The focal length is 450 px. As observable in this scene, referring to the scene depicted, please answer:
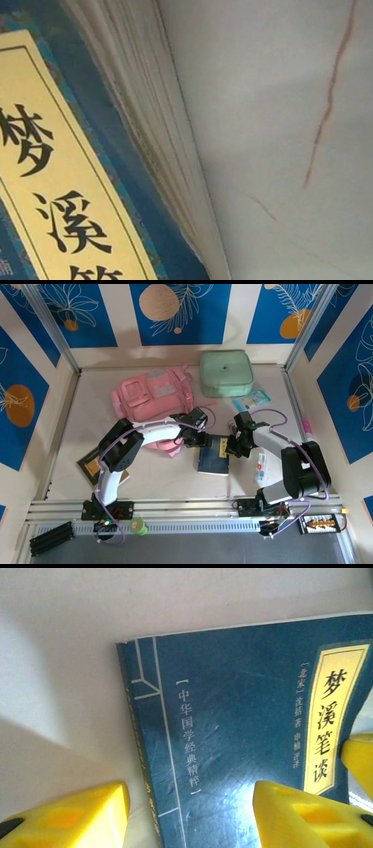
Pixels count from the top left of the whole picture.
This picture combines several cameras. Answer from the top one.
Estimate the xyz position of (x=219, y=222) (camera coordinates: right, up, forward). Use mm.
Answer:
(6, -16, 86)

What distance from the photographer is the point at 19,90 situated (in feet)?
0.253

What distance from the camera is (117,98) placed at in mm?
72

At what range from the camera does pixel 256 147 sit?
0.254 ft

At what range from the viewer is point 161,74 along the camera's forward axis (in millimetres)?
73

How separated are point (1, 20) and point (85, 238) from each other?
0.041 m

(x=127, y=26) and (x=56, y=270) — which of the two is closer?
(x=127, y=26)

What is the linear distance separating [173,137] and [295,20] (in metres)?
0.027

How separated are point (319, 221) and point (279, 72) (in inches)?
1.10

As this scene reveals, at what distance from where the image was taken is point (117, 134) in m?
0.075

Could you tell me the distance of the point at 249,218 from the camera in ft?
0.274

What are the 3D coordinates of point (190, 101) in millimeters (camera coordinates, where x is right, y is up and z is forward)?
(1, 7, 79)

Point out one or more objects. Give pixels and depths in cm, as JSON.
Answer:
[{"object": "book", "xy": [34, 200], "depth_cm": 8.7}]

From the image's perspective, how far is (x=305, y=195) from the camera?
0.253ft

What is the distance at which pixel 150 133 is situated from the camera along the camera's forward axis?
2.88 inches

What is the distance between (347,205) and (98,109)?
1.78 inches

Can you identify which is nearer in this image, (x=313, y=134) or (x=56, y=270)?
(x=313, y=134)

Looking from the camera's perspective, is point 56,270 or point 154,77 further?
point 56,270
